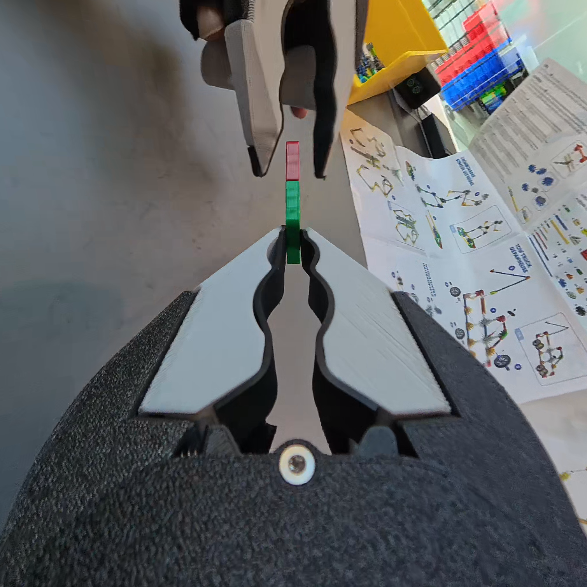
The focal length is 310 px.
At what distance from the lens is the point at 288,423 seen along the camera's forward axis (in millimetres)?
198

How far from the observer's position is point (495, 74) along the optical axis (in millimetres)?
3827

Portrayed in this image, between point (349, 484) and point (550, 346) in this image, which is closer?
point (349, 484)

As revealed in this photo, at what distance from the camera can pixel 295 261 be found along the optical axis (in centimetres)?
14.9

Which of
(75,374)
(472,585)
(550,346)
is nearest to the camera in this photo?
(472,585)

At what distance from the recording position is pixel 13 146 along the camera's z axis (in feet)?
0.46

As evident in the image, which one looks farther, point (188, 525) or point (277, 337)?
point (277, 337)

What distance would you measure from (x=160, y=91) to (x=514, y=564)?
26.2 centimetres

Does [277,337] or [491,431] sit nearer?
[491,431]

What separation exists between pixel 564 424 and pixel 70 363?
419 mm

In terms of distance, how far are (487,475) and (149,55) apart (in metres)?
0.28

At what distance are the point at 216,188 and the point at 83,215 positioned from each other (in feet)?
0.28

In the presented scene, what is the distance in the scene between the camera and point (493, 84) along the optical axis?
13.028ft

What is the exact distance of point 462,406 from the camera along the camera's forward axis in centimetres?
6.7

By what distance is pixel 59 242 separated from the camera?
14.2 centimetres

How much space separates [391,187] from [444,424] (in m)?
0.38

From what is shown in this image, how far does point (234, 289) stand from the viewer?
0.10 metres

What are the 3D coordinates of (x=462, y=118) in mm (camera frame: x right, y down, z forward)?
(2570, -2674, 4490)

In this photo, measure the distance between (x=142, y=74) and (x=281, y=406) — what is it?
0.761ft

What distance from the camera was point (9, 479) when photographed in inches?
4.58

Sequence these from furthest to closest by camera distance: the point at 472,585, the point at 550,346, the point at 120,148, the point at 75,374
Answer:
the point at 550,346 > the point at 120,148 > the point at 75,374 > the point at 472,585

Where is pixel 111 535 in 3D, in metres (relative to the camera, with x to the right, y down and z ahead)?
(-0.026, 0.034, 0.048)

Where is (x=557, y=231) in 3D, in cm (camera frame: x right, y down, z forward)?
(30.0, -7.2, 34.7)
